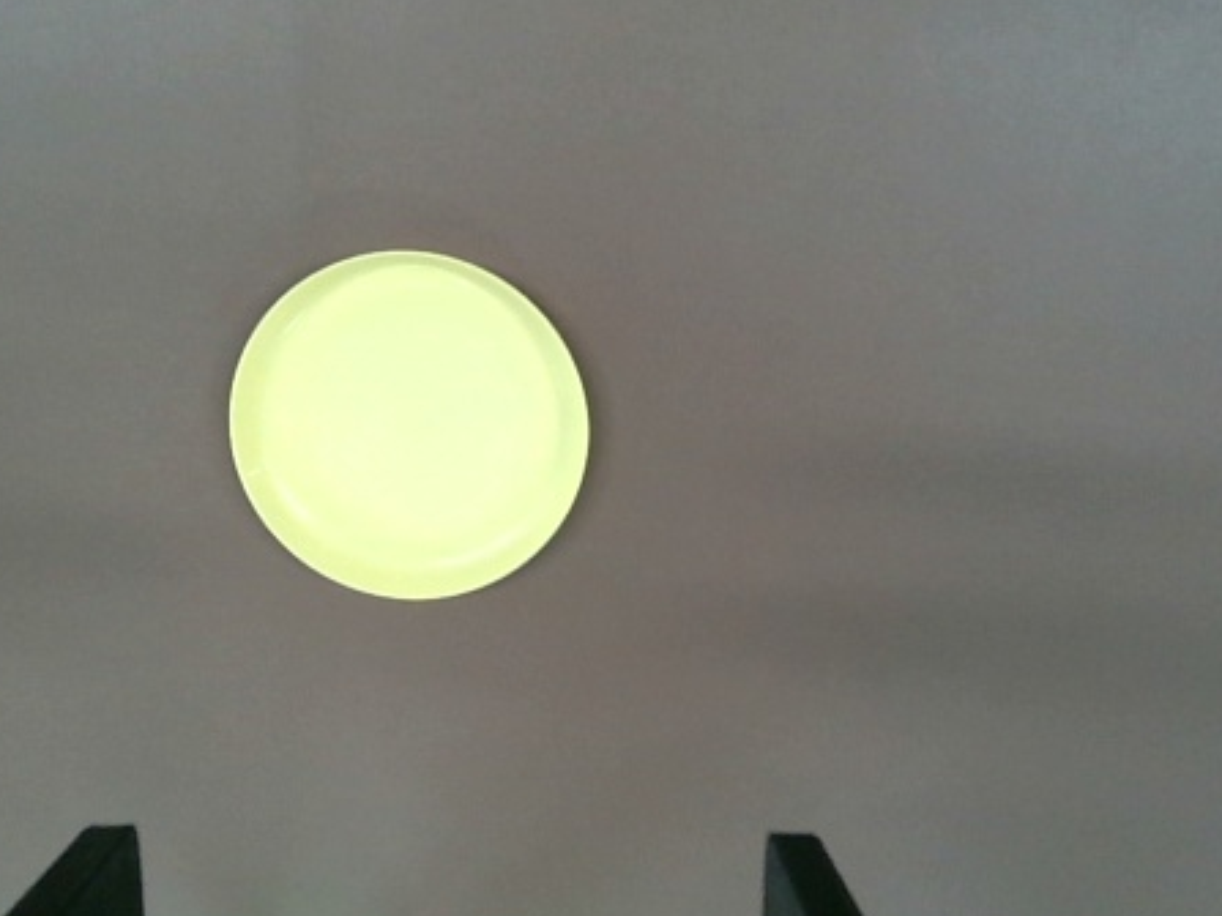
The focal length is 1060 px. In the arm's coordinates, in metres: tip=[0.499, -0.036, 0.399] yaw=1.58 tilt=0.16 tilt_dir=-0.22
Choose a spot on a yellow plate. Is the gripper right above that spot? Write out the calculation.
Yellow plate: at (408, 414)
Spot straight below the gripper: (534, 380)
Offset right in the image ≈ -0.066 m
Offset up in the image ≈ -0.018 m
Image right, in the arm's axes = (cos(yaw), sin(yaw)) = (cos(1.58), sin(1.58)) = (-0.009, 1.000)
Image up, in the arm's axes = (-sin(yaw), cos(yaw)) = (-1.000, -0.009)
Move = offset right × image right + offset up × image up = -0.066 × (-0.009, 1.000) + (-0.018) × (-1.000, -0.009) = (0.019, -0.066) m
Goal = tip + move = (0.499, -0.036) + (0.019, -0.066) = (0.518, -0.102) m
Length of the move = √(0.019² + (-0.066)²) = 0.069 m
Lined up (within 0.02 m)? 0.069 ≥ 0.02, so no
